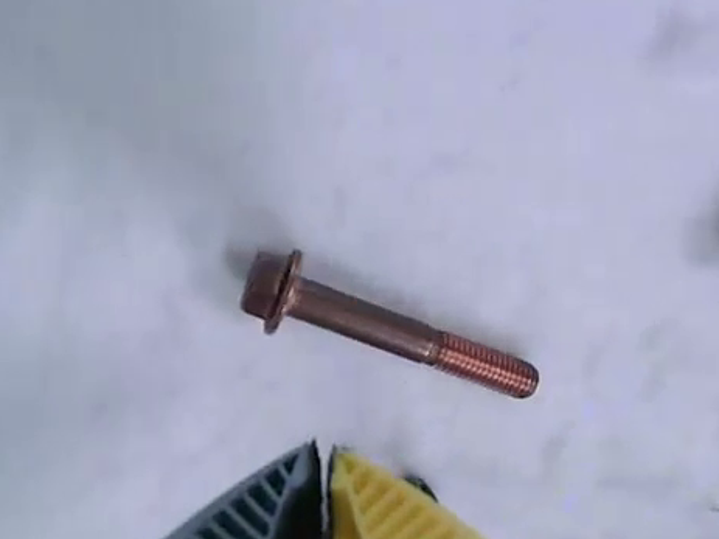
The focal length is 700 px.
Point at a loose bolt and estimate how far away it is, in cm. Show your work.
Location: (389, 330)
Endpoints: (246, 282), (493, 346)
Size in pixels = sqrt((493 - 246)^2 + (346 - 282)^2) = 255 px
Actual size ≈ 6.5 cm
Distance from the camera = focal length * actual size / size in pixels = 700 * 6.5 / 255 = 17.8 cm
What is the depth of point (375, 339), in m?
0.17
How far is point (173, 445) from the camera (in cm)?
18.2
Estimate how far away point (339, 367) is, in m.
0.18
